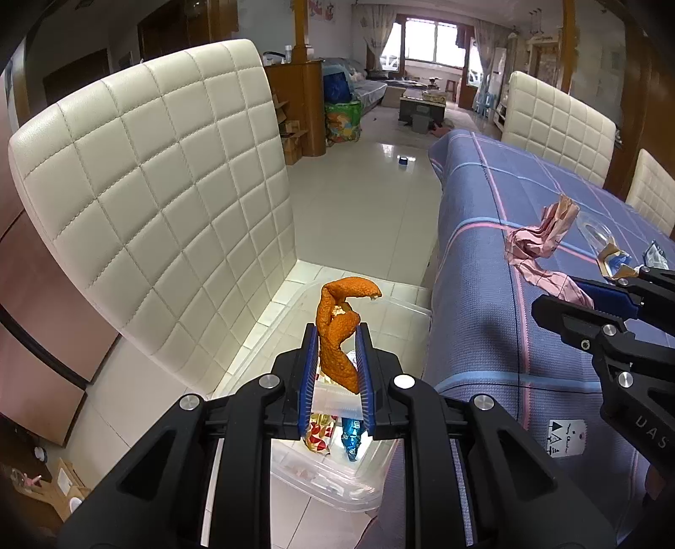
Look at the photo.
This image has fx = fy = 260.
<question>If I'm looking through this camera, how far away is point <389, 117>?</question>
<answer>10.3ft</answer>
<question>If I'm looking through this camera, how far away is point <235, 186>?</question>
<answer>1.2ft</answer>
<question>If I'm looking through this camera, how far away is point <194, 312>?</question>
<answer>1.1ft</answer>
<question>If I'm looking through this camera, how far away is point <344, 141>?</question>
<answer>7.8ft</answer>
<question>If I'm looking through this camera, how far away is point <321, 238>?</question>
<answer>4.5ft</answer>
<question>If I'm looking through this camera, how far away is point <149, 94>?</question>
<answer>0.6ft</answer>
